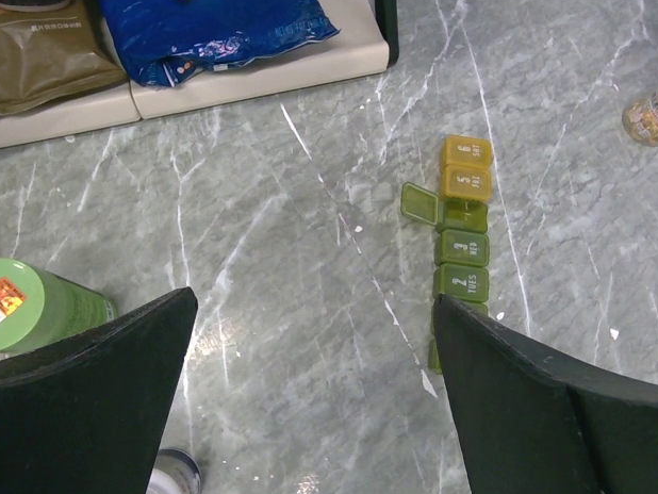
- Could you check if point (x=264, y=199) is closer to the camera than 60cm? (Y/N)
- Y.
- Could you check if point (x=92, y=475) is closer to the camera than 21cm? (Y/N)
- Y.
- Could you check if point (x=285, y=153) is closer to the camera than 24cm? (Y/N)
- N.
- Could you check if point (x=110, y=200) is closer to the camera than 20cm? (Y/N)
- N.
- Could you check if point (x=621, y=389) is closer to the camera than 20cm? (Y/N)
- Y.
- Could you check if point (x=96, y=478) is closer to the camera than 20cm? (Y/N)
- Y.
